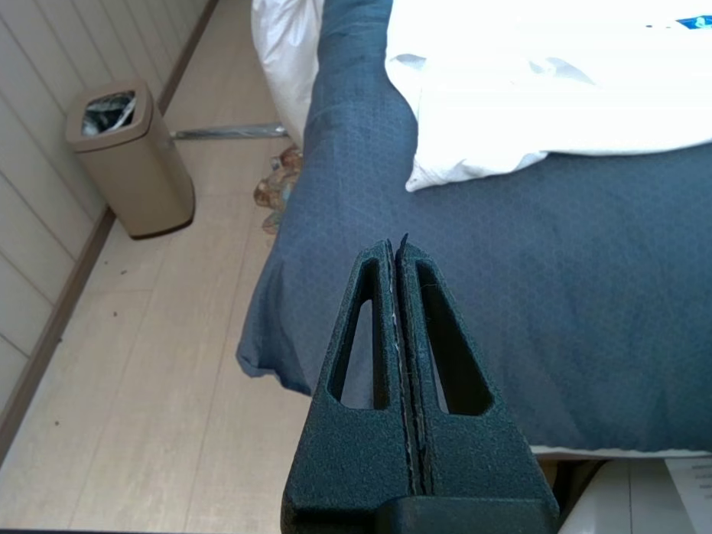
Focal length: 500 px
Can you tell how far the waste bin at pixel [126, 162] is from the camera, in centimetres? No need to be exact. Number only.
123

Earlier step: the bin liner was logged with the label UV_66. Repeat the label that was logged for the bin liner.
The bin liner was logged with the label UV_66.

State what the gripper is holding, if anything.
The gripper does not appear to be holding anything.

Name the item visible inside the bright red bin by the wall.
The bin is beige-brown, not red.

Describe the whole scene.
A dark gripper points over a surface covered in dark blue-grey fabric, with white material lying on top. To the left is a light wood-look floor with a few dark specks, and an open-topped bin stands against a pale panelled wall. A patterned brownish object and a grey bar lie on the floor near the fabric's edge.

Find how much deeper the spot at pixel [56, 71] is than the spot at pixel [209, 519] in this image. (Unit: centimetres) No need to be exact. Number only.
27

